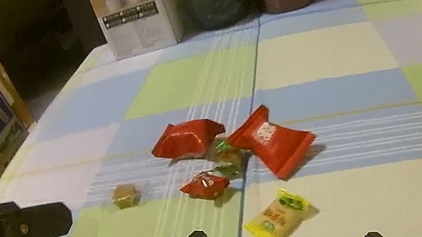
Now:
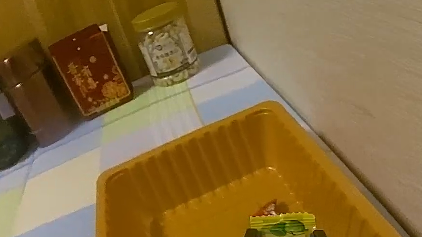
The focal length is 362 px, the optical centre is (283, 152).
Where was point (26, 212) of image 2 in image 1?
[276, 68]
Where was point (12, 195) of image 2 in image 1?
[239, 53]
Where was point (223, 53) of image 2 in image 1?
out of view
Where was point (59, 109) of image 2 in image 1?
out of view
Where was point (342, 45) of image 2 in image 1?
out of view
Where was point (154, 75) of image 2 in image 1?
out of view
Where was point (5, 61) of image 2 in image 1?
out of view
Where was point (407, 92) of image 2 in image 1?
out of view
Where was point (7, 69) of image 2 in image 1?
out of view
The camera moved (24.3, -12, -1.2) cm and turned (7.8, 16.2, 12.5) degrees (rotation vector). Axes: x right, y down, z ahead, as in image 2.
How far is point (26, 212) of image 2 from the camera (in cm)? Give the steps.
Same point in image 1: (276, 68)
Lens distortion: too large to triangulate
Estimated depth ≈ 44.6 cm
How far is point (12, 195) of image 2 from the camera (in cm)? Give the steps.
Same point in image 1: (239, 53)
Lens distortion: too large to triangulate
Estimated depth ≈ 49.3 cm
